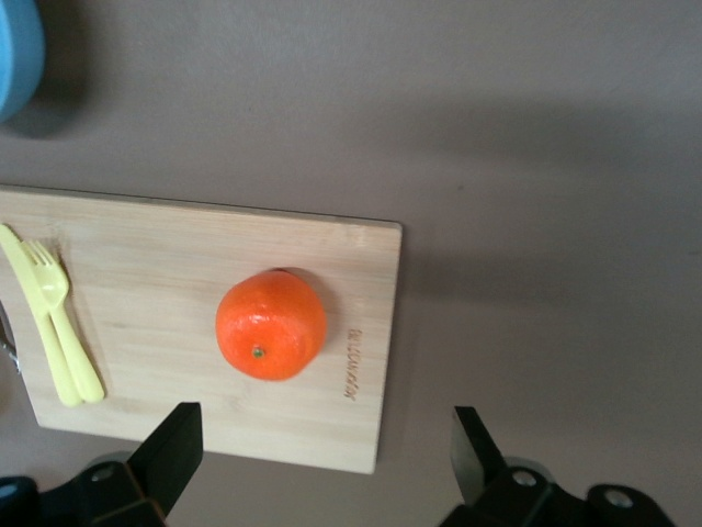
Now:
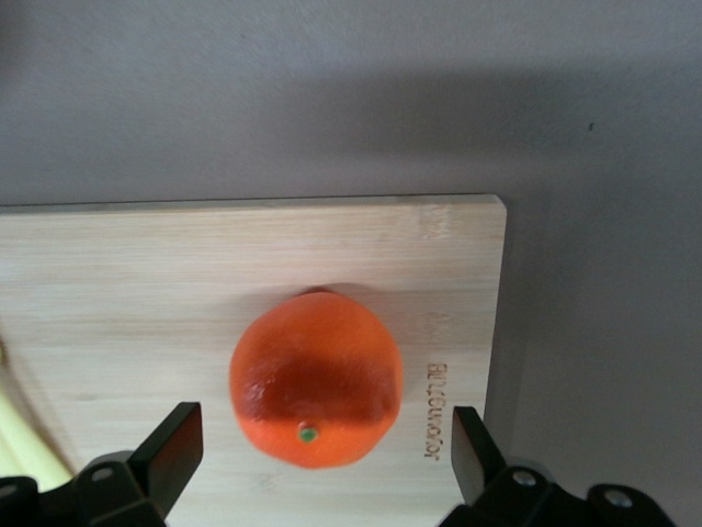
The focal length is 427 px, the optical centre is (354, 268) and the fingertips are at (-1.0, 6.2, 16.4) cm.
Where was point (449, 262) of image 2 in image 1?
[364, 263]
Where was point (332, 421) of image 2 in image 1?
[274, 348]
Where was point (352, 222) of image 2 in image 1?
[305, 229]
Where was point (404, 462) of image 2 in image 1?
[330, 399]
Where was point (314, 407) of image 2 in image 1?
[263, 338]
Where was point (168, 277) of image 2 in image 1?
[185, 250]
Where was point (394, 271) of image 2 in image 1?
[329, 264]
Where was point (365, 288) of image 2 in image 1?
[309, 272]
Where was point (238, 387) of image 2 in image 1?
[220, 324]
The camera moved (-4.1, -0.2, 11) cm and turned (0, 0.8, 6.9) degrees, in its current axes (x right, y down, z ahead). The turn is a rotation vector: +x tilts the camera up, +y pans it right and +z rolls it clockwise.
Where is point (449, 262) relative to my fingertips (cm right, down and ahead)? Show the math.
Match in image 1: (364, 263)
Lens distortion: small
Without the rotation = (364, 263) rotated by (0, -0.8, -6.9) degrees = (357, 262)
Parallax in x = 357 - 449 = -92 px
Pixels from centre = 357 - 354 = 3 px
Depth = (focal length × move right - pixels from centre × move ahead) / parallax = (427 × (-4.1) - 3 × 11) / (-92) = (-1750.7 - 33) / (-92) = -1783.7 / (-92) = 19.4 cm
Right of the camera = (x - centre x) × depth / focal length = (449 - 354) × 19.4 / 427 = 4.3 cm
Down from the camera = (y - centre y) × depth / focal length = (262 - 268) × 19.4 / 427 = -0.3 cm
From the fingertips = (right, down, depth) - fingertips = (4.3, -0.3, 19.4) - (-1.0, 6.2, 16.4) = (5.3, -6.5, 3.0) cm
Would the fingertips close on that exact spot? no
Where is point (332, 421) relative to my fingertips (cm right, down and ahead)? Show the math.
Match in image 1: (274, 348)
Lens distortion: small
Without the rotation = (274, 348) rotated by (0, -0.8, -6.9) degrees = (278, 358)
Parallax in y = 358 - 421 = -63 px
Pixels from centre = 358 - 268 = 90 px
Depth = (focal length × move down - pixels from centre × move ahead) / parallax = (427 × (-0.2) - 90 × 11) / (-63) = (-85.4 - 990) / (-63) = -1075.4 / (-63) = 17.1 cm
Right of the camera = (x - centre x) × depth / focal length = (332 - 354) × 17.1 / 427 = -0.9 cm
Down from the camera = (y - centre y) × depth / focal length = (421 - 268) × 17.1 / 427 = 6.1 cm
From the fingertips = (right, down, depth) - fingertips = (-0.9, 6.1, 17.1) - (-1.0, 6.2, 16.4) = (0.1, -0.1, 0.7) cm
Would the fingertips close on that exact spot? maybe
